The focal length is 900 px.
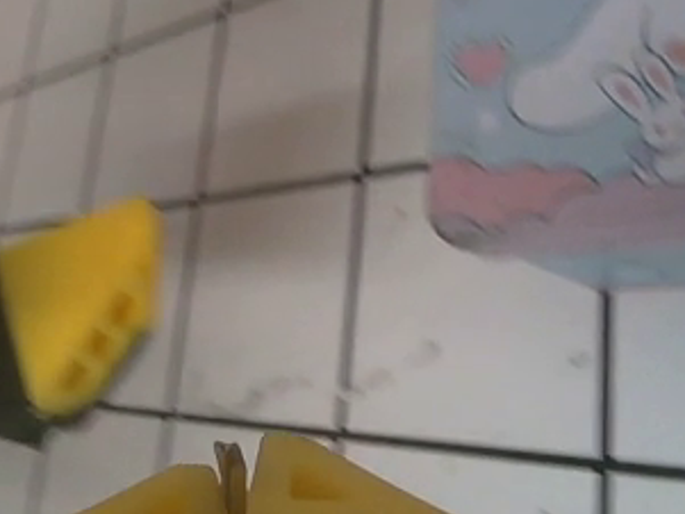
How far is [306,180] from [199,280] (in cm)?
7.4

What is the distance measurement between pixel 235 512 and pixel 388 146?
0.285 meters

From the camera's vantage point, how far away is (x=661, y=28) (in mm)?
209

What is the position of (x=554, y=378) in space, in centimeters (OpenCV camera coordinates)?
(6.4, 3.7, 29.1)

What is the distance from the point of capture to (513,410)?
0.978 feet

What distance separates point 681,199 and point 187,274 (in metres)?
0.262

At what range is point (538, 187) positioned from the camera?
0.221 meters

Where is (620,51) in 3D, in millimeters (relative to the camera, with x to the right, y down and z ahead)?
(64, -48, 214)

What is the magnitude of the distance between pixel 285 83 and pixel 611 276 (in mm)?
190

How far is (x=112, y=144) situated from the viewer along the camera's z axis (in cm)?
48.4

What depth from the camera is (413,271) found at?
33.4 centimetres

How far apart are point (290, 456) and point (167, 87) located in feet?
1.307

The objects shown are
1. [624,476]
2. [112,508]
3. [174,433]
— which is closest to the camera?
[112,508]

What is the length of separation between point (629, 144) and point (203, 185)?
252 millimetres

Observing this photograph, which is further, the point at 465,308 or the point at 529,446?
the point at 465,308

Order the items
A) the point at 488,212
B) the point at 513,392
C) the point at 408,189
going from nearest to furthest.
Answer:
the point at 488,212 → the point at 513,392 → the point at 408,189

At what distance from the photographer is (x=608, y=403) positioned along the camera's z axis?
0.279m

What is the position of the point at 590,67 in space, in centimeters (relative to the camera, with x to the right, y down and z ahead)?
(5.8, -4.5, 21.8)

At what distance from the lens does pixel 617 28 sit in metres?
0.215

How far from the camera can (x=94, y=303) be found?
0.808 feet

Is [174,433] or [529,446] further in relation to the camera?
[174,433]

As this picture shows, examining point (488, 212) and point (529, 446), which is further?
point (529, 446)

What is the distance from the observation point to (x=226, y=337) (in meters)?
0.391
